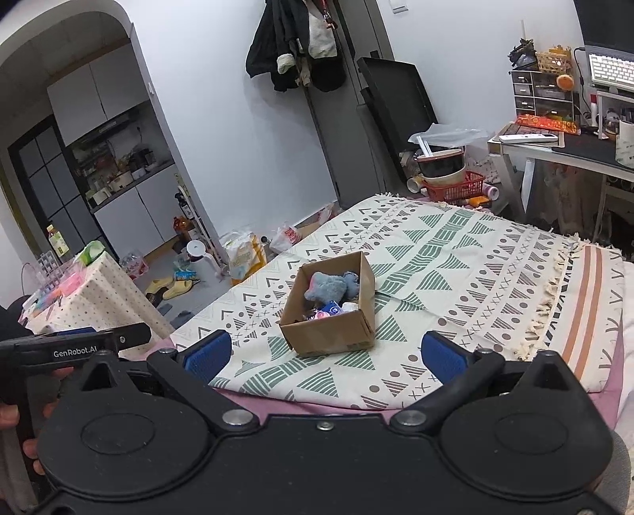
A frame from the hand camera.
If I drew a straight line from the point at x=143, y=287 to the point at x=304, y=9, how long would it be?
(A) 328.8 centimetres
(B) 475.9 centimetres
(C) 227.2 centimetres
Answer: C
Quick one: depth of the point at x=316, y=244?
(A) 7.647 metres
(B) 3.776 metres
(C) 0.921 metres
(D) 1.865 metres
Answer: C
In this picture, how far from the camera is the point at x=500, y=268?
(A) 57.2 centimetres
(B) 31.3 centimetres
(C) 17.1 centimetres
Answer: A
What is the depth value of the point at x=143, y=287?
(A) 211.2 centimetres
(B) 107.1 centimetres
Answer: A
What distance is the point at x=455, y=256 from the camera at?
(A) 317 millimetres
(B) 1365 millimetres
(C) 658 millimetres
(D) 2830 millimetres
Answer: C
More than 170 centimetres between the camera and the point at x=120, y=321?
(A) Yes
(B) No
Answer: B
